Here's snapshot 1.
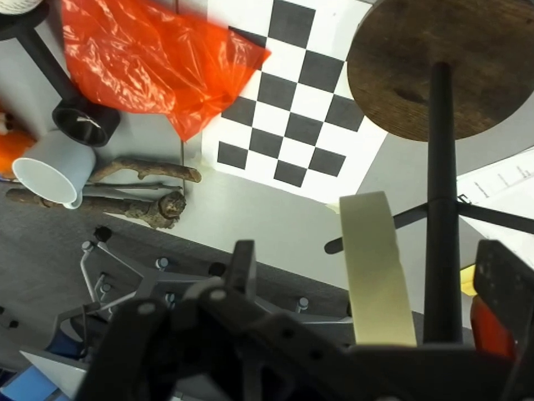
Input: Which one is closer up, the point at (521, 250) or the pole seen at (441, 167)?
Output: The pole seen at (441, 167)
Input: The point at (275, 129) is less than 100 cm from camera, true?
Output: Yep
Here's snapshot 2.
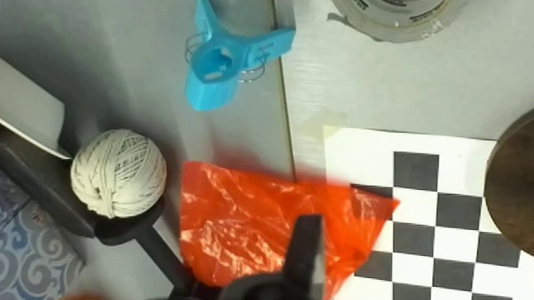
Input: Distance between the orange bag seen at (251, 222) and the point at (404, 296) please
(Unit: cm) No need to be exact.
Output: 18 cm
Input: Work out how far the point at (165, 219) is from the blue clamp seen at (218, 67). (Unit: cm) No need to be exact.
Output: 26 cm
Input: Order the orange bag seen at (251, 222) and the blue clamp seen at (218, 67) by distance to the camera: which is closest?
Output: The blue clamp
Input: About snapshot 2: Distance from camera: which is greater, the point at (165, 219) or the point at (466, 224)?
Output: The point at (165, 219)
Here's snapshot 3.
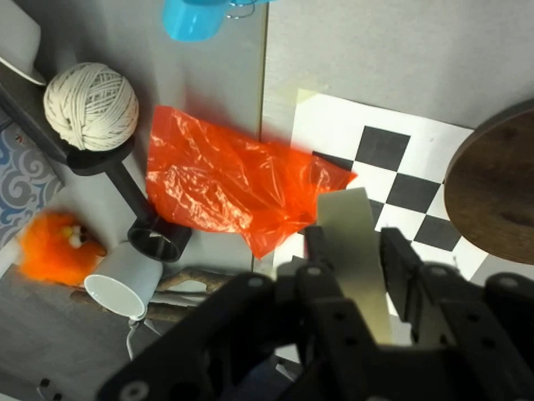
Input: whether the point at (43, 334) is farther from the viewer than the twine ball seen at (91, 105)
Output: Yep
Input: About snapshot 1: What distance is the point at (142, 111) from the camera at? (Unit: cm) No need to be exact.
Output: 49 cm
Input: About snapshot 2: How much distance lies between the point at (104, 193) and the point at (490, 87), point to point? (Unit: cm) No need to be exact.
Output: 34 cm
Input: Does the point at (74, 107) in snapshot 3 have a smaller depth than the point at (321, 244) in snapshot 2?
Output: Nope
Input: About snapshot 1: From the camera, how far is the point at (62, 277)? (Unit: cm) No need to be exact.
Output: 298 cm
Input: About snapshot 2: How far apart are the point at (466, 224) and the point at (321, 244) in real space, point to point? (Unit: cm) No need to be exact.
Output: 42 cm
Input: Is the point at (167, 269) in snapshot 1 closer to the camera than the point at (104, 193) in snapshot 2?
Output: Nope
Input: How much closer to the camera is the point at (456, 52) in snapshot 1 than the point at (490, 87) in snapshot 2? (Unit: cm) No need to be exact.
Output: 10 cm
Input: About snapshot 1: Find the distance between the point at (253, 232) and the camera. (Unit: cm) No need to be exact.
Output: 67 cm
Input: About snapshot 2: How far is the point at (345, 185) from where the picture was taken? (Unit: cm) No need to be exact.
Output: 55 cm
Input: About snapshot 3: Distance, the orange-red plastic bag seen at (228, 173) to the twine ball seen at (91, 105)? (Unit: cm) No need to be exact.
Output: 14 cm
